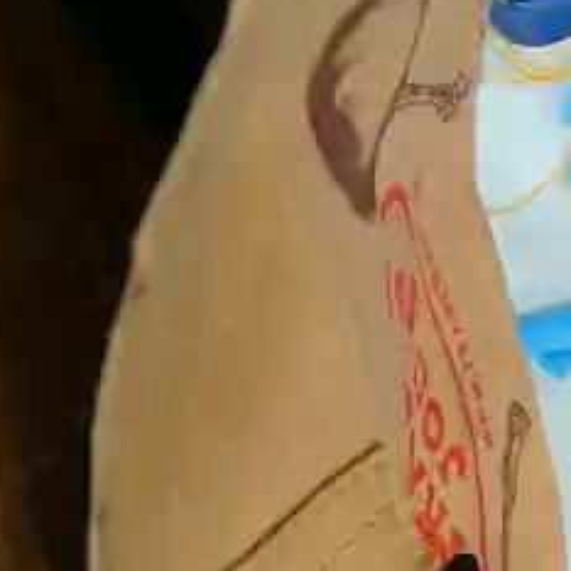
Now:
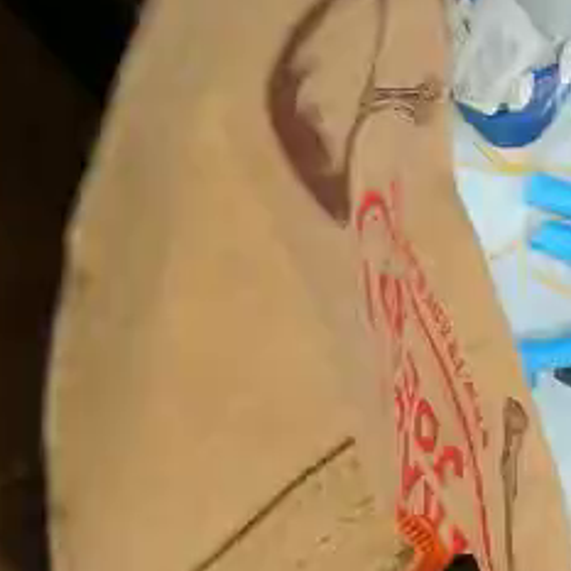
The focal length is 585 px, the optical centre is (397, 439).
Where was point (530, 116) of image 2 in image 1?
out of view
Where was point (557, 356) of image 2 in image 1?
out of view
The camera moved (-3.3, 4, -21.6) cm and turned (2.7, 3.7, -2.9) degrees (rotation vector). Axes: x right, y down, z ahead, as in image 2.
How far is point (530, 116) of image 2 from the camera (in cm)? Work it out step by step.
Match in image 1: out of view, so can't triangulate
Depth by eye ≈ 92.3 cm
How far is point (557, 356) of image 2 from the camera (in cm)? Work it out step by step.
Match in image 1: out of view, so can't triangulate
Depth by eye ≈ 103.7 cm
